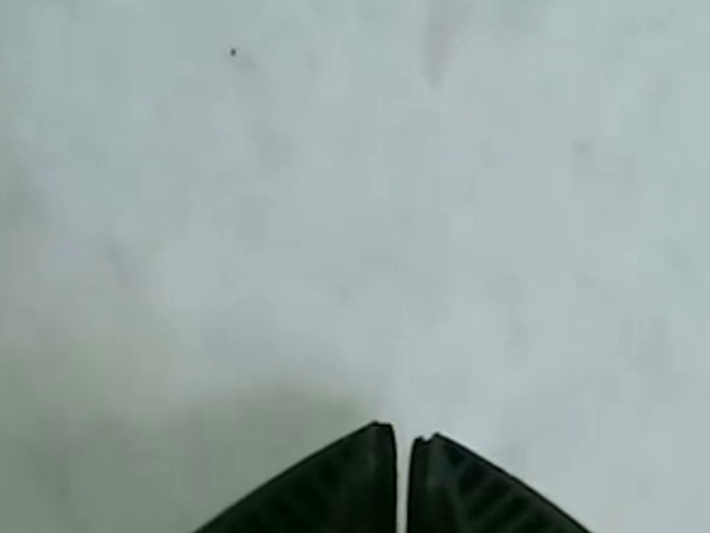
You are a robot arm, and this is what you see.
camera to the surface at column 587, row 448 distance pls
Report lengths in centimetres. Roughly is fine.
~14 cm

i need the depth for the surface at column 76, row 264
Report lengths in centimetres. Roughly is fine.
~14 cm

What's the z-distance of the surface at column 253, row 362 from the camera (centimetres)? Roughly is fine.
~14 cm

So how far away from us is the surface at column 690, row 302 in this picture (centimetres)? Roughly is fine.
~14 cm

i need the depth for the surface at column 7, row 145
Report lengths in centimetres. Roughly is fine.
~15 cm

If you measured straight from the surface at column 195, row 268 to the surface at column 690, row 302 with a ruler, what would you get (centimetres)? Roughly is fine.
~7 cm

In this image, is the surface at column 583, row 118 over 7.8 cm away from the camera? True or false?
true

Estimate how far from the lens the surface at column 195, row 268 is. Report lengths in centimetres. Roughly is fine.
~14 cm

